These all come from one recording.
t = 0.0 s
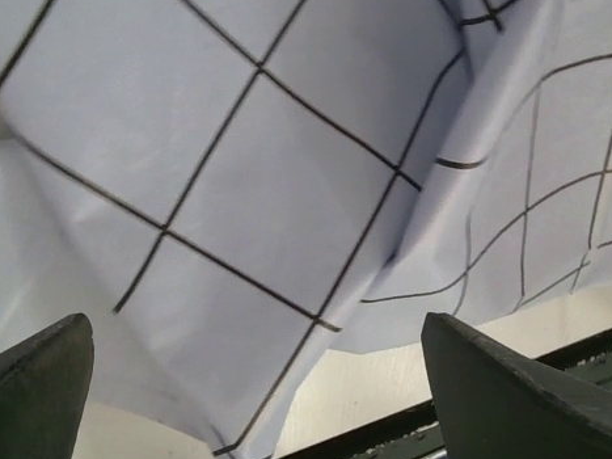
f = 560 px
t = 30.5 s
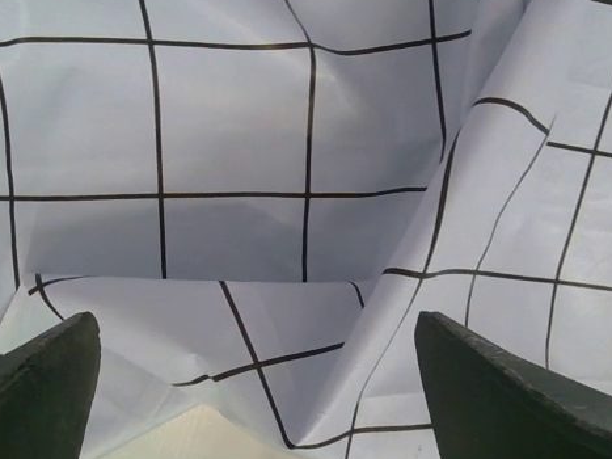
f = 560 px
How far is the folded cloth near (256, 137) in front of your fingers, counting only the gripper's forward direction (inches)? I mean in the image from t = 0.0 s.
5 inches
